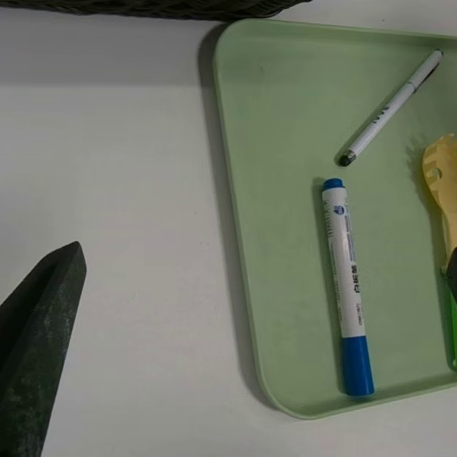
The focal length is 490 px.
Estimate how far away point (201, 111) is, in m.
0.323
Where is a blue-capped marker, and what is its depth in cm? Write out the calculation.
Pixel: (357, 370)
Opposite edges: (331, 179), (360, 395)
Span in pixels = √((360 − 331)² + (395 − 179)²) = 218 px
Physical span ≈ 14.4 cm
Distance = focal length × physical span ÷ span in pixels = 490 × 14.4 ÷ 218 = 32.4 cm
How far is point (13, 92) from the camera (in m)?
0.286
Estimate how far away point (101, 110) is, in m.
0.302
